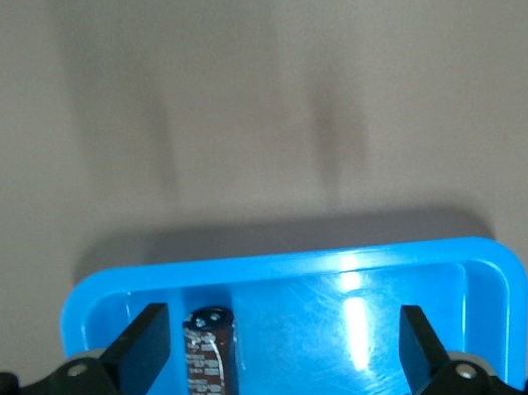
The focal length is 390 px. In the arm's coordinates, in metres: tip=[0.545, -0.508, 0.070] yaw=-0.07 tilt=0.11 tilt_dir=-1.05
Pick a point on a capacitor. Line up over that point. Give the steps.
Capacitor: pixel (209, 361)
Going straight down, the gripper lands at: (284, 278)
Error right in the picture: about -0.044 m
Error up in the picture: about -0.049 m
Picture right, in the arm's axes = (cos(yaw), sin(yaw)) = (cos(-0.07), sin(-0.07)) = (0.998, -0.070)
Picture up, in the arm's axes = (-sin(yaw), cos(yaw)) = (0.070, 0.998)
Move = error right * picture right + error up * picture up = -0.044 * (0.998, -0.070) + (-0.049) * (0.070, 0.998) = (-0.047, -0.046) m
Target = tip + move = (0.545, -0.508) + (-0.047, -0.046) = (0.498, -0.554) m
Distance to move = sqrt((-0.047)^2 + (-0.046)^2) = 0.066 m
Lined up already (within 0.02 m)? 0.066 >= 0.02, so no
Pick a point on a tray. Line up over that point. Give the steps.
Tray: pixel (317, 266)
Going straight down, the gripper lands at: (284, 278)
Error right in the picture: about 0.018 m
Error up in the picture: about 0.006 m
Picture right, in the arm's axes = (cos(yaw), sin(yaw)) = (cos(-0.07), sin(-0.07)) = (0.998, -0.070)
Picture up, in the arm's axes = (-sin(yaw), cos(yaw)) = (0.070, 0.998)
Move = error right * picture right + error up * picture up = 0.018 * (0.998, -0.070) + 0.006 * (0.070, 0.998) = (0.018, 0.005) m
Target = tip + move = (0.545, -0.508) + (0.018, 0.005) = (0.563, -0.503) m
Distance to move = sqrt(0.018^2 + 0.005^2) = 0.019 m
Lined up already (within 0.02 m)? 0.019 < 0.02, so yes
